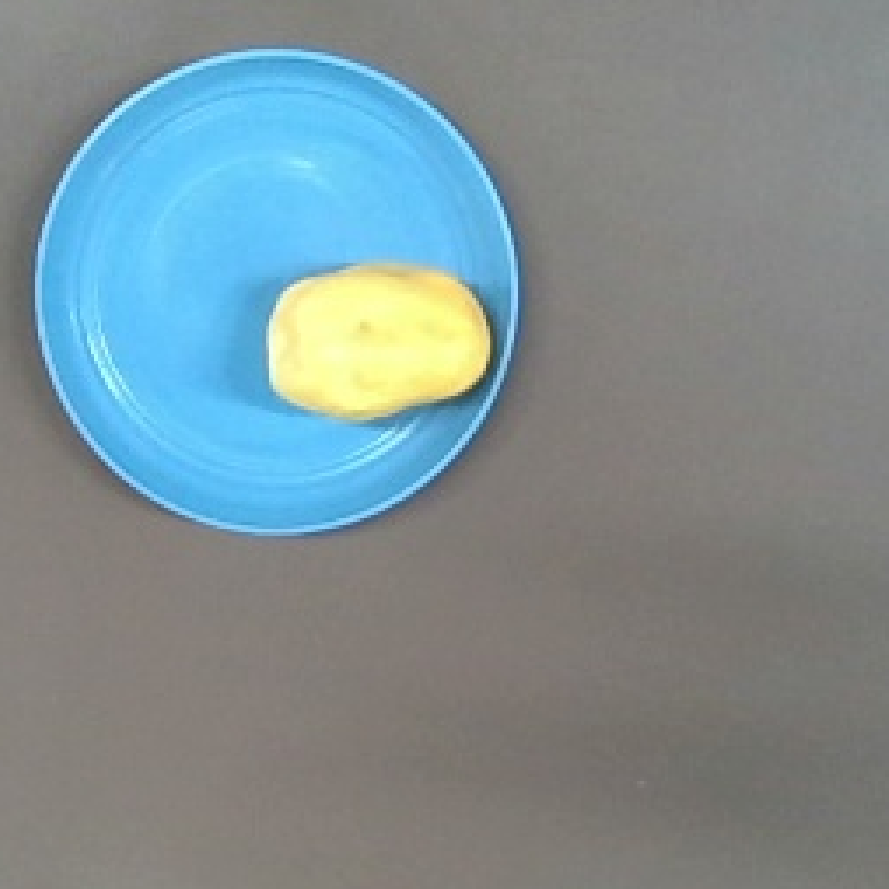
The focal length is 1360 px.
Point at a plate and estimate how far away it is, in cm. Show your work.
Location: (253, 169)
Edges: (276, 50), (276, 533)
Span in pixels = 533 - 50 = 483 px
True span ~ 20.2 cm
Distance = focal length * true span / span in pixels = 1360 * 20.2 / 483 = 56.9 cm
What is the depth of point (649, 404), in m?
0.598
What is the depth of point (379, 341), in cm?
53.8
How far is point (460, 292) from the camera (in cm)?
55.4
